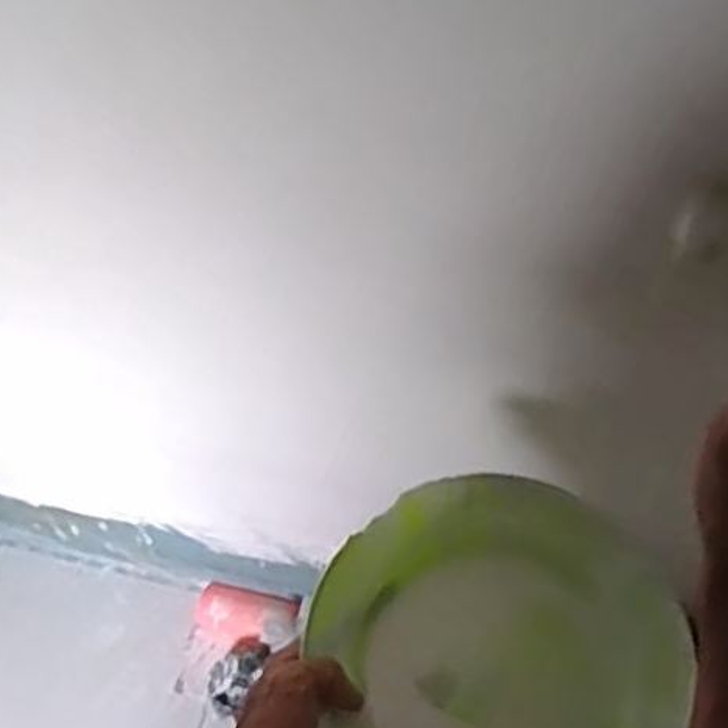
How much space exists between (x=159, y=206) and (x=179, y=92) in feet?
0.461

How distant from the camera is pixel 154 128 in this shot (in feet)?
3.651

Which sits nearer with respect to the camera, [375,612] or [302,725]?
[302,725]

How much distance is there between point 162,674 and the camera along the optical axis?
4.573 feet

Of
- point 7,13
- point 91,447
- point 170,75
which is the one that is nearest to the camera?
point 7,13

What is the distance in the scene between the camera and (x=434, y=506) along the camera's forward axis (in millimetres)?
576

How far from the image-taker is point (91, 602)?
1460 mm

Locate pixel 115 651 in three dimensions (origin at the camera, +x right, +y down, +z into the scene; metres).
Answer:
(-0.384, 0.445, 1.430)

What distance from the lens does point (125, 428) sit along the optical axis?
122.8 centimetres

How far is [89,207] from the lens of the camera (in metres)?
1.121

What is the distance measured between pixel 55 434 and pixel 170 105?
44.2cm

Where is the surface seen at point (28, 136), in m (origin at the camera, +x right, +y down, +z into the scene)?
(-0.376, -0.255, 1.044)

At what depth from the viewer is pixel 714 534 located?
32.7cm

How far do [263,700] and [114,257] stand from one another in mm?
784

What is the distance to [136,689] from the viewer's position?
139.8cm

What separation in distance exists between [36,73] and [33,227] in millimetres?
178

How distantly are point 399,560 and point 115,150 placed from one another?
727 mm

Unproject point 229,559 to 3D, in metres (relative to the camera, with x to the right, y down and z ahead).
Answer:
(-0.183, 0.265, 1.257)

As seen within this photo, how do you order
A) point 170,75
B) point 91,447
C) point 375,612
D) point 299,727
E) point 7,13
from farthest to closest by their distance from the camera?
point 91,447
point 170,75
point 7,13
point 375,612
point 299,727

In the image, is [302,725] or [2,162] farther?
[2,162]

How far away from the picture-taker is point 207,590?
4.604ft

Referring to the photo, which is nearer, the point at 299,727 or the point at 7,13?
the point at 299,727

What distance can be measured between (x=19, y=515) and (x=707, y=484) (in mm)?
1203
